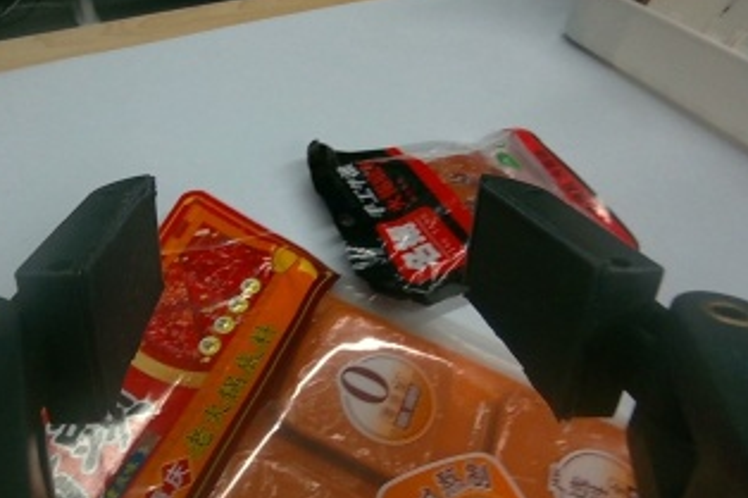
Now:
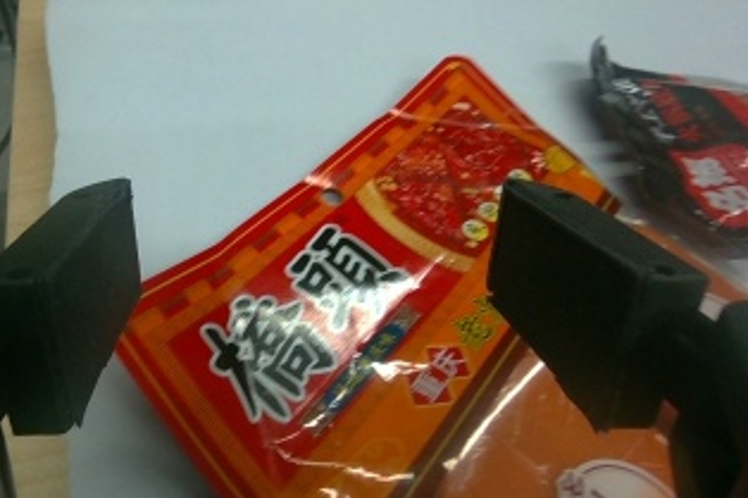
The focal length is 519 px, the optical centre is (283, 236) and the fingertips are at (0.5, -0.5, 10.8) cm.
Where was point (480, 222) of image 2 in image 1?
[214, 337]
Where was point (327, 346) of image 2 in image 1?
[79, 489]
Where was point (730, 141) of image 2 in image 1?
[421, 205]
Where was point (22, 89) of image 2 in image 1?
out of view
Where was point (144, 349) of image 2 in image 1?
out of view
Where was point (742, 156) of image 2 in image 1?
[429, 216]
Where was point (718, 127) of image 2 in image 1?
[413, 194]
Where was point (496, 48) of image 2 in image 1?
[245, 161]
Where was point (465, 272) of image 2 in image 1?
[199, 387]
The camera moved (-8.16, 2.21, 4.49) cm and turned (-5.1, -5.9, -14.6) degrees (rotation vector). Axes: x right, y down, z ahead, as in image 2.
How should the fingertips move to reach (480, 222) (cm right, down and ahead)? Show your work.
Same point in image 1: (214, 337)
Lens distortion: small
With the camera's turn undone = (214, 337) rotated by (5.1, 5.9, 14.6) degrees = (251, 276)
Parallax in x = 251 - 480 = -229 px
Pixels from centre = 251 - 283 = -32 px
Depth = (focal length × move right - pixels from centre × move ahead) / parallax = (519 × (-8.16) - (-32) × 4.49) / (-229) = (-4235.04 - (-143.68)) / (-229) = -4091.36 / (-229) = 17.9 cm
Right of the camera = (x - centre x) × depth / focal length = (480 - 283) × 17.9 / 519 = 6.8 cm
Down from the camera = (y - centre y) × depth / focal length = (222 - 236) × 17.9 / 519 = -0.5 cm
Offset = (right, down, depth) - fingertips = (6.8, -0.5, 17.9) - (0.5, -0.5, 10.8) = (6.3, 0.0, 7.1) cm
Between the fingers? no
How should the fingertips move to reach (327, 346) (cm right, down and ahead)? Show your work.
Same point in image 1: (79, 489)
Lens distortion: small
With the camera's turn undone = (79, 489) rotated by (5.1, 5.9, 14.6) degrees = (97, 378)
Parallax in x = 97 - 327 = -230 px
Pixels from centre = 97 - 283 = -186 px
Depth = (focal length × move right - pixels from centre × move ahead) / parallax = (519 × (-8.16) - (-186) × 4.49) / (-230) = (-4235.04 - (-835.14)) / (-230) = -3399.9 / (-230) = 14.8 cm
Right of the camera = (x - centre x) × depth / focal length = (327 - 283) × 14.8 / 519 = 1.3 cm
Down from the camera = (y - centre y) × depth / focal length = (346 - 236) × 14.8 / 519 = 3.1 cm
Offset = (right, down, depth) - fingertips = (1.3, 3.1, 14.8) - (0.5, -0.5, 10.8) = (0.8, 3.6, 4.0) cm
Between the fingers? no
